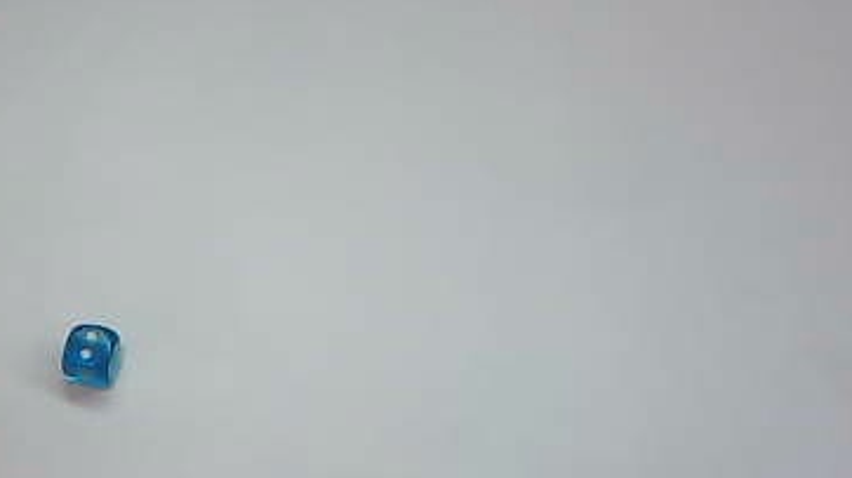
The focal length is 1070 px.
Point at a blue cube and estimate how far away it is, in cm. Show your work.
Position in the image: (95, 352)
Opposite edges: (91, 326), (91, 387)
Apparent size = 387 - 326 = 61 px
Actual size ≈ 1.5 cm
Distance = focal length * actual size / apparent size = 1070 * 1.5 / 61 = 26.3 cm
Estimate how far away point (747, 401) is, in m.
0.271
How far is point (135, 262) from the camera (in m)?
0.280
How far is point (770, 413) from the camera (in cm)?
27.0
